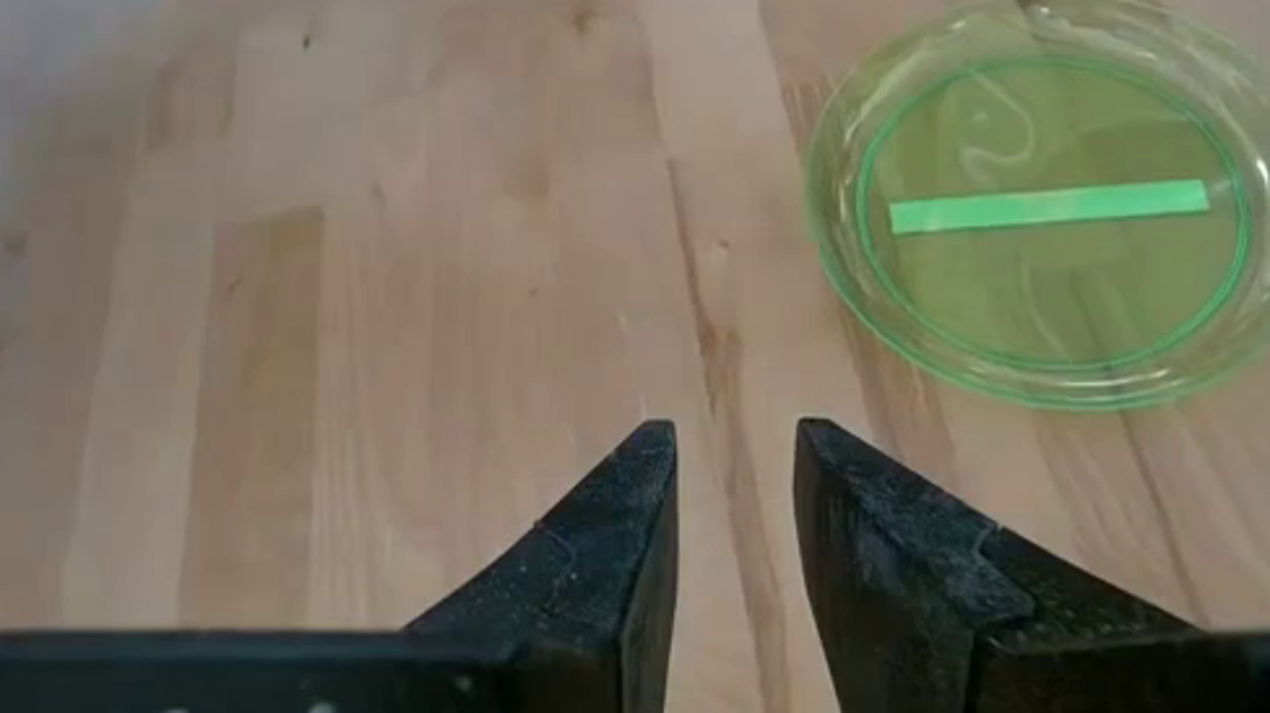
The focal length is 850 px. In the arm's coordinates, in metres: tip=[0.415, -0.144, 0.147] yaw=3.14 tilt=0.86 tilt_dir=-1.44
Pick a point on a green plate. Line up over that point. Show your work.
Green plate: pixel (1065, 199)
Going straight down, the gripper lands at: (782, 639)
Gap right in the picture ≈ 0.104 m
Gap up in the picture ≈ 0.133 m
Picture right, in the arm's axes = (cos(yaw), sin(yaw)) = (cos(3.14), sin(3.14)) = (-1.000, 0.002)
Picture up, in the arm's axes = (-sin(yaw), cos(yaw)) = (-0.002, -1.000)
Move = gap right · picture right + gap up · picture up = 0.104 · (-1.000, 0.002) + 0.133 · (-0.002, -1.000) = (-0.104, -0.133) m
Target = tip + move = (0.415, -0.144) + (-0.104, -0.133) = (0.311, -0.277) m
Distance to move = √((-0.104)² + (-0.133)²) = 0.169 m
Lined up before the move (within 0.02 m)? 0.169 ≥ 0.02, so no
